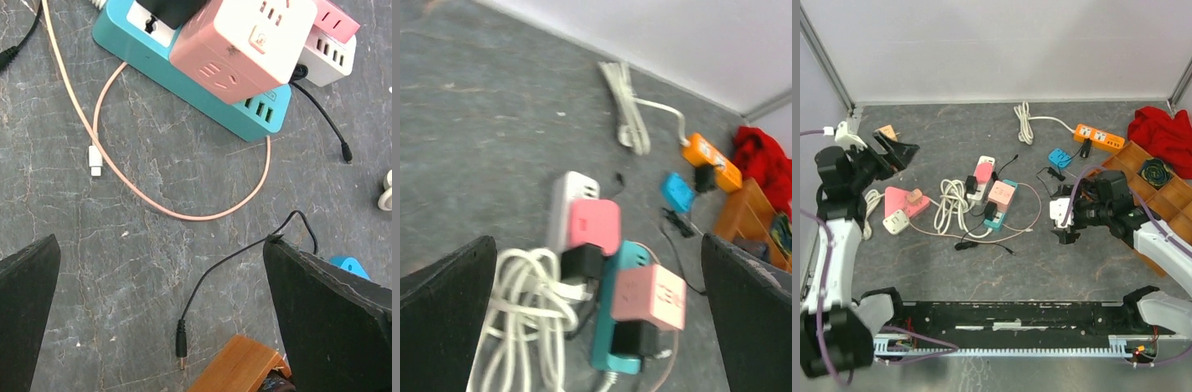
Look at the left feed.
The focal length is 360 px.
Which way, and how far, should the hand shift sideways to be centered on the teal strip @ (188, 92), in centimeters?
Should be 2.0 centimeters to the right.
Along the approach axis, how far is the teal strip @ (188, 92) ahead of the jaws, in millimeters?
Around 155 millimeters forward.
